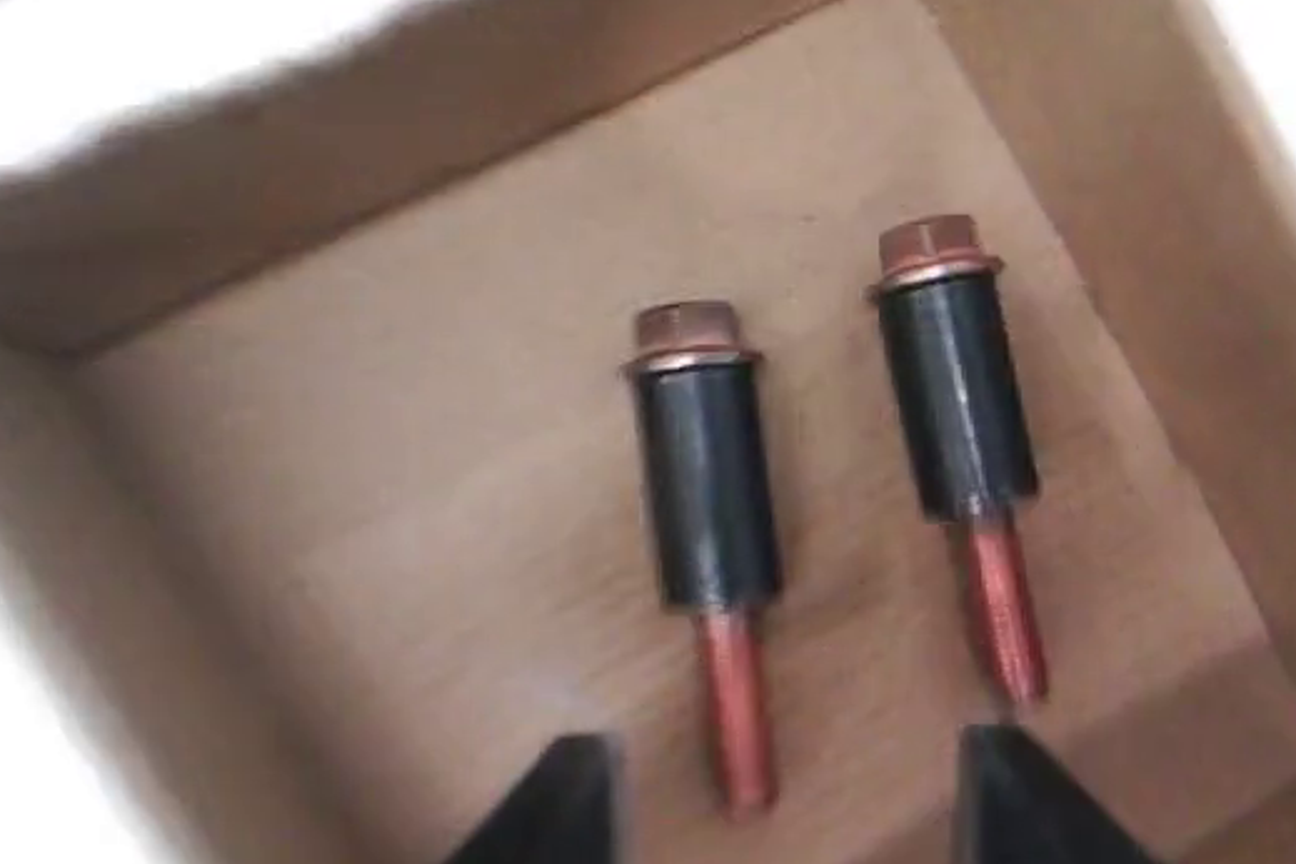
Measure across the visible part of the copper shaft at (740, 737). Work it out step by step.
Real size ≈ 3.2 cm
Edge pixels: (723, 611), (751, 817)
Size in the image = √((751 - 723)² + (817 - 611)²) = 208 px
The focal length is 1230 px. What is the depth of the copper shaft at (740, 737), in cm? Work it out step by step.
Distance = focal length · real size / size in the image = 1230 · 3.2 / 208 = 18.9 cm
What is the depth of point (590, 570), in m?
0.204
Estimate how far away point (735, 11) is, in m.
0.201
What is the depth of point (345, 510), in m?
0.197
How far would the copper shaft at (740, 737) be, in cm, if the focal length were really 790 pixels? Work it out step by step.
Distance = focal length · real size / size in the image = 790 · 3.2 / 208 = 12.2 cm
